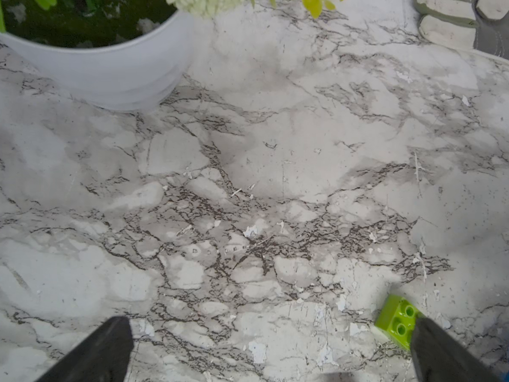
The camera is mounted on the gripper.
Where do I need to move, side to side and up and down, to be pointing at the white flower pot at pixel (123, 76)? 83 mm left and 56 mm up, roughly.
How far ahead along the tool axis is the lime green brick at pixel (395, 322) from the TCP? About 99 mm, forward only.
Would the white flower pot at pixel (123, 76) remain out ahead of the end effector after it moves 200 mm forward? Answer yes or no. No
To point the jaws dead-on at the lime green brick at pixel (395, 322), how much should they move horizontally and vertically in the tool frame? Move 108 mm right and 132 mm down.
